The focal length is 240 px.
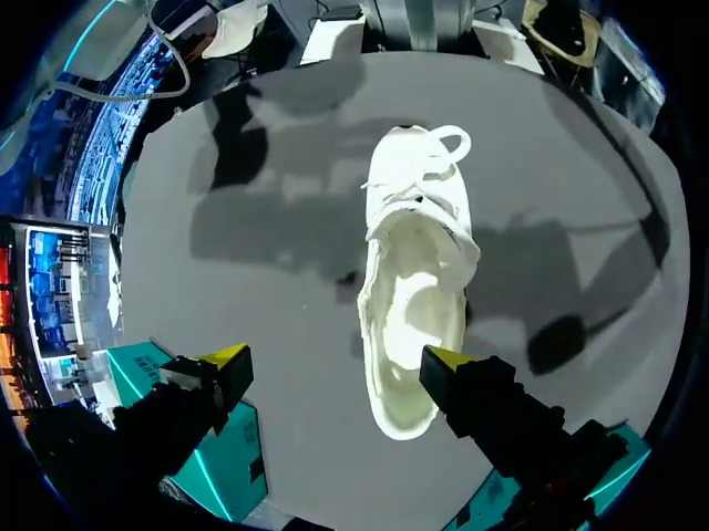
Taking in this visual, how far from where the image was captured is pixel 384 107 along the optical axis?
0.263m

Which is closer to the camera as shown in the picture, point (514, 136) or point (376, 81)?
point (514, 136)

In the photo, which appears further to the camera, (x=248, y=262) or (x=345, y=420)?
(x=248, y=262)

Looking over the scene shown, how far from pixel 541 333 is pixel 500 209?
157 millimetres

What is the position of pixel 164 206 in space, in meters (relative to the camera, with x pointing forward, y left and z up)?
(0.400, 0.413, 0.133)

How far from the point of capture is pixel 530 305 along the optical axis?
0.206 meters

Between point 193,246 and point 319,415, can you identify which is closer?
point 319,415

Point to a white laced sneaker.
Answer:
(419, 267)

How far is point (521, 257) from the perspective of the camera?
212mm

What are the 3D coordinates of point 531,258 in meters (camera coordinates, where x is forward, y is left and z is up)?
(0.208, -0.211, 0.008)

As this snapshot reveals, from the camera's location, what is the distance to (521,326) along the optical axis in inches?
8.22

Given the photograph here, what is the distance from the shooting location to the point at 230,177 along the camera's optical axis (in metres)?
0.334

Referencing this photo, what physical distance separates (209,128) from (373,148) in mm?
361

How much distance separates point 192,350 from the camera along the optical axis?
358mm

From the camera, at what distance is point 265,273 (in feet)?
1.003

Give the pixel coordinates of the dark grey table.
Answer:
(255, 289)

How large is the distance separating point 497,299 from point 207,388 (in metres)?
0.267

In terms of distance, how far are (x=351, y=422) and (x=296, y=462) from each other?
16.4cm

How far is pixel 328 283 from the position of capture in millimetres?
278
